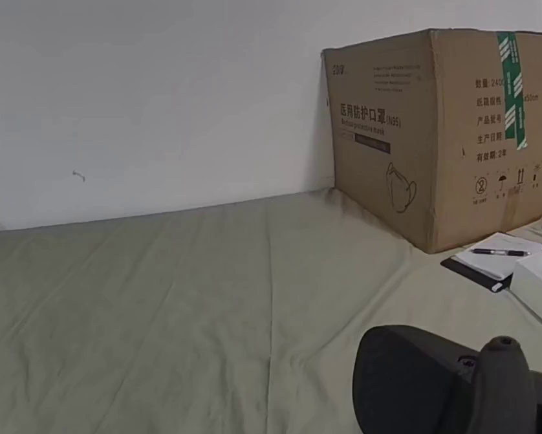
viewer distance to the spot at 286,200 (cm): 128.3
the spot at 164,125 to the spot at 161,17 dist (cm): 37.2
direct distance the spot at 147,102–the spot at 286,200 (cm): 58.1
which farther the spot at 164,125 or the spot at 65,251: spot at 164,125
